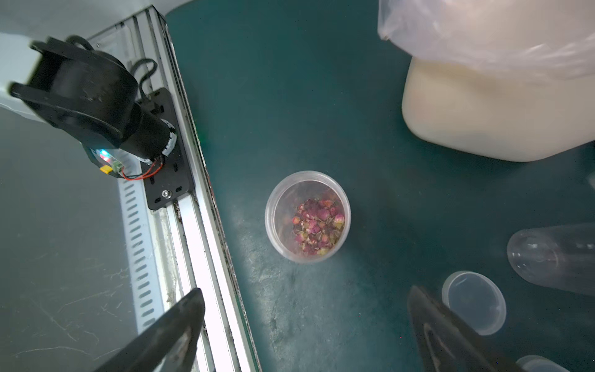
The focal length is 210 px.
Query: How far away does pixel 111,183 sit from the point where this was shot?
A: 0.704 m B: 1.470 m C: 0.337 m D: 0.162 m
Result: C
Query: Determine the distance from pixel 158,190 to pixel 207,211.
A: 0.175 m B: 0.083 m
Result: B
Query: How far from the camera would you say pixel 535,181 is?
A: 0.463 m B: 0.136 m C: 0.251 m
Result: C
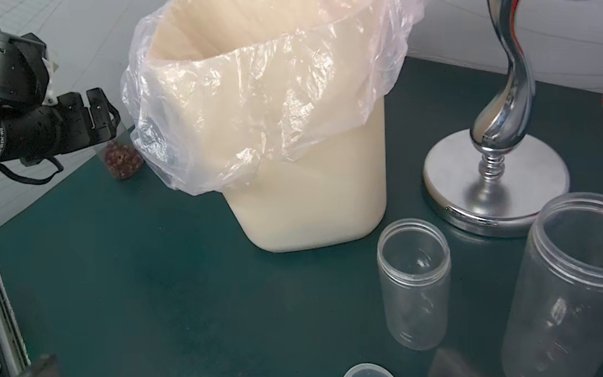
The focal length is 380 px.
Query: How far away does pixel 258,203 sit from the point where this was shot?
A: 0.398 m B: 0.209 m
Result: A
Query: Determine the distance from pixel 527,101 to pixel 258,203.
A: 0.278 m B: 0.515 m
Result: A
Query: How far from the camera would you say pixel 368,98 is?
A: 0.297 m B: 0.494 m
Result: A
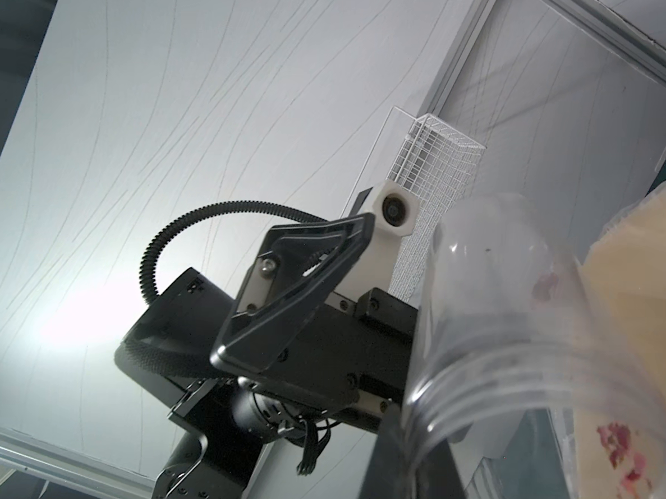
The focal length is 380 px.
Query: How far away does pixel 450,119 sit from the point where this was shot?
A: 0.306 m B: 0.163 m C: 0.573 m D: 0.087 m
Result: C
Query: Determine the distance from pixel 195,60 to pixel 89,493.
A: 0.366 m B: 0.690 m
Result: B
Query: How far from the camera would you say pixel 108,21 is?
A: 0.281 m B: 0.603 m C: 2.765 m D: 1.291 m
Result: B
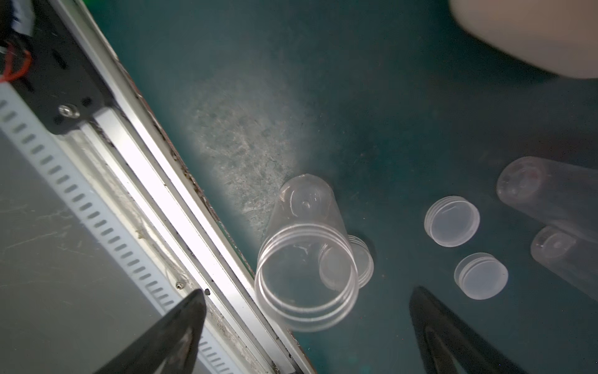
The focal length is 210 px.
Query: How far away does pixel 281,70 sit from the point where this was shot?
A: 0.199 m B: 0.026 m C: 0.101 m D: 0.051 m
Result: A
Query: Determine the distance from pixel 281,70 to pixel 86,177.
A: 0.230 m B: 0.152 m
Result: A
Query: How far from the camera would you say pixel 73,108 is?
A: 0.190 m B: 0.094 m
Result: A
